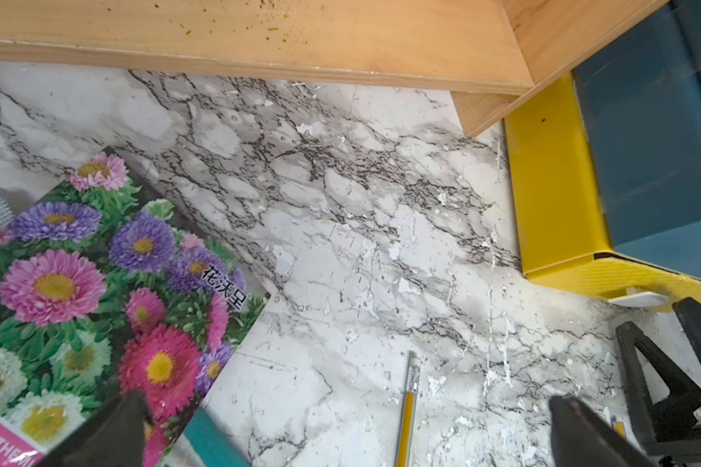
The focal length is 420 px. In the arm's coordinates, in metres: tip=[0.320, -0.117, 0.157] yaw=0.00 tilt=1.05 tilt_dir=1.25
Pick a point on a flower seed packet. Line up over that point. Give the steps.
Flower seed packet: pixel (96, 304)
Spot straight below the gripper: (209, 421)
Error right in the picture ≈ -0.057 m
Error up in the picture ≈ 0.042 m
Picture right, in the arm's axes = (cos(yaw), sin(yaw)) = (cos(0.00), sin(0.00)) = (1.000, 0.000)
Picture up, in the arm's axes = (-sin(yaw), cos(yaw)) = (0.000, 1.000)
Move = error right * picture right + error up * picture up = -0.057 * (1.000, 0.000) + 0.042 * (0.000, 1.000) = (-0.057, 0.042) m
New position = tip + move = (0.320, -0.117) + (-0.057, 0.042) = (0.263, -0.075) m
Length of the move = sqrt((-0.057)^2 + 0.042^2) = 0.071 m
Lined up before the move (within 0.02 m)? 0.071 >= 0.02, so no
